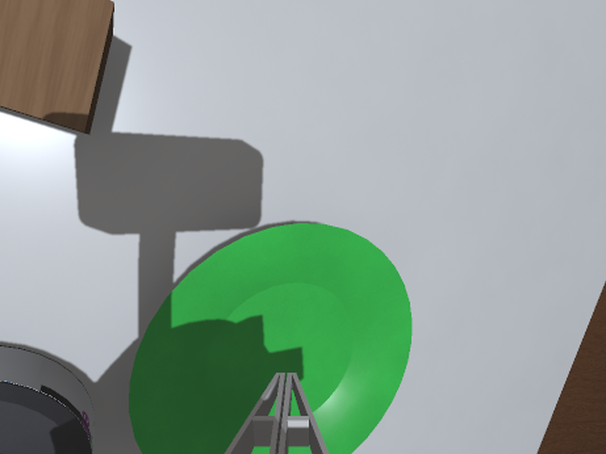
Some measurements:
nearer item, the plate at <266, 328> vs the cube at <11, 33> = cube
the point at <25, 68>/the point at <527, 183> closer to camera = point at <25, 68>
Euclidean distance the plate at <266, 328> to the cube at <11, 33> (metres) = 0.155
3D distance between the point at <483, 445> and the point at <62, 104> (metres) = 0.393
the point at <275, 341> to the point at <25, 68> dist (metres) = 0.157
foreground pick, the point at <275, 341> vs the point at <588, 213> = point at <275, 341>
